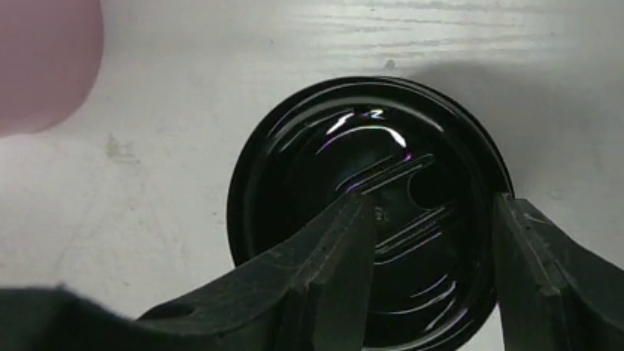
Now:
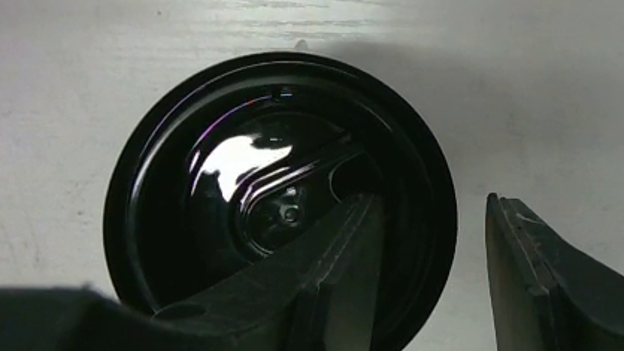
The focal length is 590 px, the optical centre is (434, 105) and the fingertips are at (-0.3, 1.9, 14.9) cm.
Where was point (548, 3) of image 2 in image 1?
[617, 15]
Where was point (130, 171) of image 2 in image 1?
[244, 179]
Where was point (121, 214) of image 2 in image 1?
[240, 214]
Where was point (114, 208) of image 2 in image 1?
[234, 209]
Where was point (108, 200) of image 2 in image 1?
[229, 203]
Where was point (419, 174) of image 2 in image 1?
[477, 181]
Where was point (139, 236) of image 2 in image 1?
[253, 232]
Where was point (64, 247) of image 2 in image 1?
[203, 241]
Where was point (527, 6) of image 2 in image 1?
[596, 19]
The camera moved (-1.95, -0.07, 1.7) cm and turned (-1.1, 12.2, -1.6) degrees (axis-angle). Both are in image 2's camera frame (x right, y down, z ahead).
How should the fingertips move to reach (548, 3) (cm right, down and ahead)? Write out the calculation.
Match in image 1: (617, 15)
Lens distortion: small
Without the rotation = (617, 15) rotated by (1.1, -12.2, 1.6) degrees = (489, 11)
Disparity in x = 489 - 548 = -59 px
Pixels from centre = 489 - 434 = 55 px
Depth = (focal length * move right - pixels from centre * move ahead) / disparity = (590 * (-1.95) - 55 * 1.7) / (-59) = (-1150.5 - 93.5) / (-59) = -1244 / (-59) = 21.1 cm
Right of the camera = (x - centre x) * depth / focal length = (548 - 434) * 21.1 / 590 = 4.1 cm
Down from the camera = (y - centre y) * depth / focal length = (3 - 105) * 21.1 / 590 = -3.6 cm
Offset = (right, down, depth) - fingertips = (4.1, -3.6, 21.1) - (-0.3, 1.9, 14.9) = (4.4, -5.5, 6.2) cm
Between the fingers? no
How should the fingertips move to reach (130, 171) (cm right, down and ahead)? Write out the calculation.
Match in image 1: (244, 179)
Lens distortion: small
Without the rotation = (244, 179) rotated by (1.1, -12.2, 1.6) degrees = (91, 167)
Disparity in x = 91 - 130 = -39 px
Pixels from centre = 91 - 434 = -343 px
Depth = (focal length * move right - pixels from centre * move ahead) / disparity = (590 * (-1.95) - (-343) * 1.7) / (-39) = (-1150.5 - (-583.1)) / (-39) = -567.4 / (-39) = 14.5 cm
Right of the camera = (x - centre x) * depth / focal length = (130 - 434) * 14.5 / 590 = -7.5 cm
Down from the camera = (y - centre y) * depth / focal length = (171 - 105) * 14.5 / 590 = 1.6 cm
Offset = (right, down, depth) - fingertips = (-7.5, 1.6, 14.5) - (-0.3, 1.9, 14.9) = (-7.2, -0.3, -0.4) cm
Between the fingers? no
